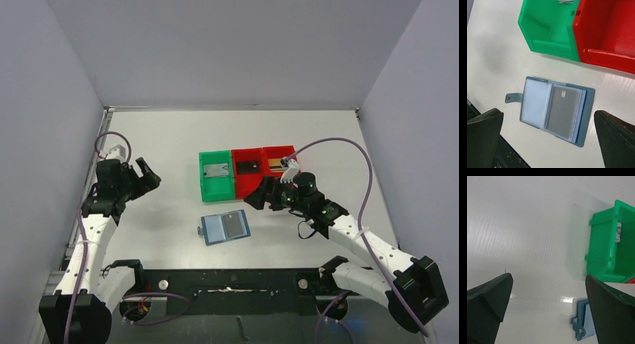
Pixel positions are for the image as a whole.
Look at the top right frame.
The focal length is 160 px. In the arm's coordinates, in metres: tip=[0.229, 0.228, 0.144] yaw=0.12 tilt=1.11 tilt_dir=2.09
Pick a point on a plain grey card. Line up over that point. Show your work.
Plain grey card: at (562, 111)
Where the gripper would land: (602, 110)
Offset right in the image ≈ -0.072 m
Offset up in the image ≈ -0.002 m
Image right, in the arm's axes = (cos(yaw), sin(yaw)) = (cos(0.12), sin(0.12)) = (0.993, 0.120)
Image up, in the arm's axes = (-sin(yaw), cos(yaw)) = (-0.120, 0.993)
Move = offset right × image right + offset up × image up = -0.072 × (0.993, 0.120) + (-0.002) × (-0.120, 0.993) = (-0.071, -0.011) m
Target = tip + move = (0.229, 0.228) + (-0.071, -0.011) = (0.158, 0.217) m
Distance to move = √((-0.071)² + (-0.011)²) = 0.072 m
Lined up before moving (within 0.02 m)? 0.072 ≥ 0.02, so no
